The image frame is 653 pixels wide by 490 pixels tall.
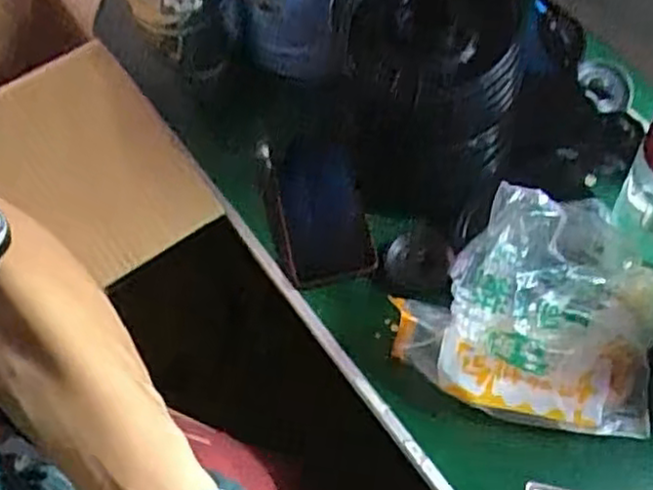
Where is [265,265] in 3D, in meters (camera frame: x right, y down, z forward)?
(-0.052, 0.019, 0.636)

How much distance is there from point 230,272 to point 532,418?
28.4 centimetres

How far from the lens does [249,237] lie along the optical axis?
25.52 inches

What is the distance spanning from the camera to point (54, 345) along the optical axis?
36.5 centimetres

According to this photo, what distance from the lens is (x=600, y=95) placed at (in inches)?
28.70

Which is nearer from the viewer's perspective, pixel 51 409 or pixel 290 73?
pixel 51 409

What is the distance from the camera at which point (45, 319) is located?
366 millimetres

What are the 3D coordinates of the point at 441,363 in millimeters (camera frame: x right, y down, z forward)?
(88, 90, 541)

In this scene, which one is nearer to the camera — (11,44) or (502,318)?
(502,318)

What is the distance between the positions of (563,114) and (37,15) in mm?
508

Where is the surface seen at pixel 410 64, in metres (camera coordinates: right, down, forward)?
(0.070, -0.147, 0.609)

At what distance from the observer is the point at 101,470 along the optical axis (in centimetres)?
35.0

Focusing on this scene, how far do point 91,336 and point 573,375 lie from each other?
0.335 metres

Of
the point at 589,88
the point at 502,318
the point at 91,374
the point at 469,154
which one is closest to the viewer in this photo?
the point at 91,374

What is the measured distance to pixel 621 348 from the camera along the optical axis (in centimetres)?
52.4

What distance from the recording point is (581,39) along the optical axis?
756 mm

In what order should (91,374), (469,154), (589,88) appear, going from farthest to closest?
(589,88)
(469,154)
(91,374)

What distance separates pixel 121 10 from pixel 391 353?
0.391 metres

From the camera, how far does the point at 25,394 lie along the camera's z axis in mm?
375

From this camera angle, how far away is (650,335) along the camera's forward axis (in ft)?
1.763

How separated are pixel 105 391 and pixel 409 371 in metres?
0.304

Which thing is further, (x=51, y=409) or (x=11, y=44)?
(x=11, y=44)

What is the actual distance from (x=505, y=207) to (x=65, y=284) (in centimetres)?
29.9
